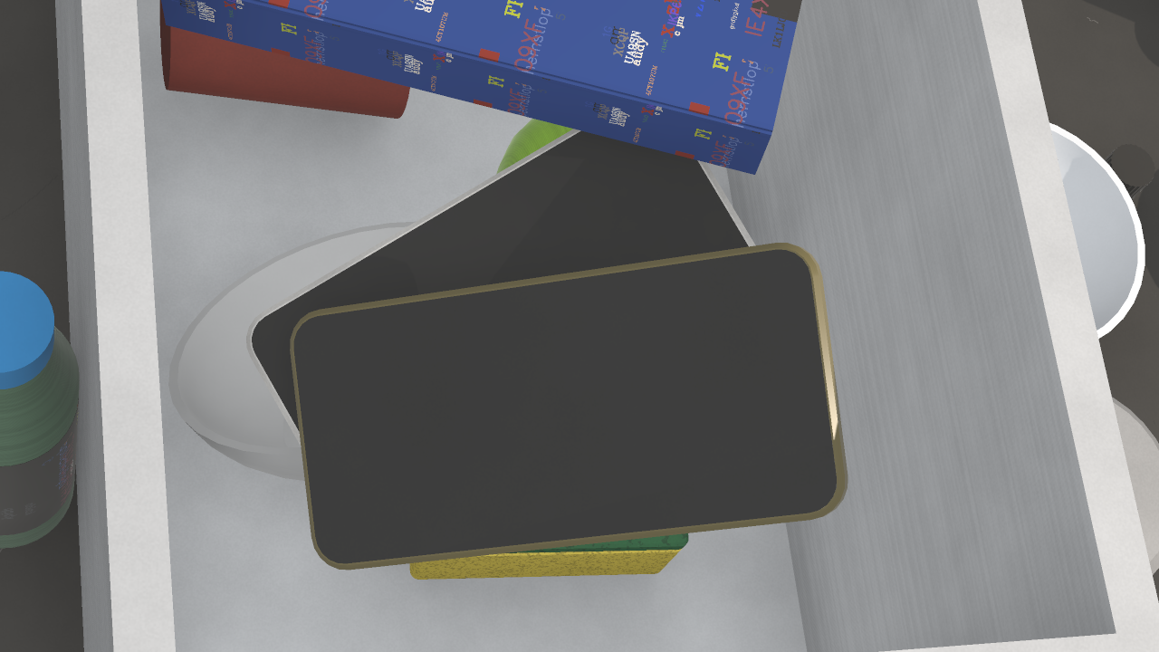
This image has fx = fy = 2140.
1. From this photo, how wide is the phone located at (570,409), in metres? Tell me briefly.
I'd say 0.076 metres.
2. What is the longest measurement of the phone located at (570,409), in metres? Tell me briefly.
0.157 metres or so.
